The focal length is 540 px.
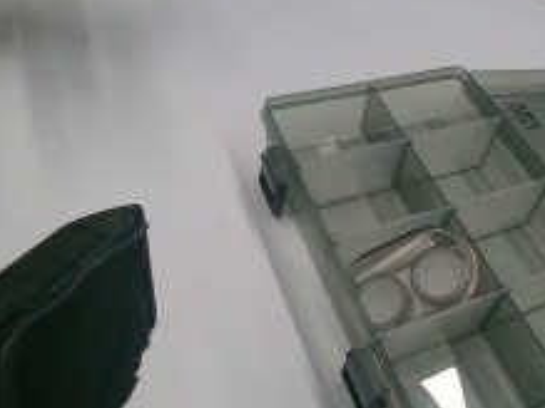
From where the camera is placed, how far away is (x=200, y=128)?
0.342 m

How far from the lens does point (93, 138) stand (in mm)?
333

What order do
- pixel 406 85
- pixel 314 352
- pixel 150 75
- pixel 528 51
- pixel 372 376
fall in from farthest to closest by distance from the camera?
pixel 528 51 → pixel 150 75 → pixel 406 85 → pixel 314 352 → pixel 372 376

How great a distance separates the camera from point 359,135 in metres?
0.336

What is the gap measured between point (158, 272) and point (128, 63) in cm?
16.6

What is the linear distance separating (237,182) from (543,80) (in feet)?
0.740

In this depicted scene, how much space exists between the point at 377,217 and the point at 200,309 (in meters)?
0.106

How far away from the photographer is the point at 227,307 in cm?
26.7

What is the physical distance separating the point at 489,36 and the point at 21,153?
34.6 cm

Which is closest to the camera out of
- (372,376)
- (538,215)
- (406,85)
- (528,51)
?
(372,376)

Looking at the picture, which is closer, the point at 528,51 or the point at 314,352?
the point at 314,352

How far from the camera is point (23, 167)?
0.318 m

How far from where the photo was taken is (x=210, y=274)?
0.910 ft

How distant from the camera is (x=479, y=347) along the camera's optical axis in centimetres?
25.0

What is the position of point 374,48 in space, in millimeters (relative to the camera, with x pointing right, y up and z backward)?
(78, 118, -402)

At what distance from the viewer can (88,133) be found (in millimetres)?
336

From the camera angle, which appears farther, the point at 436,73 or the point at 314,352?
the point at 436,73

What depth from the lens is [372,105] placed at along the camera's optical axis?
310mm

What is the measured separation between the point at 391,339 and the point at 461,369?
0.168 feet

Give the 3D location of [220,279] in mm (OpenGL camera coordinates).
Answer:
(-24, -37, -275)

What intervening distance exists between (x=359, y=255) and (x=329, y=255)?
2.1cm

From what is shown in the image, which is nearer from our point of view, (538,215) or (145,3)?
(538,215)

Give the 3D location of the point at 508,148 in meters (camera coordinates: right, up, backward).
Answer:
(0.139, 0.033, -0.300)
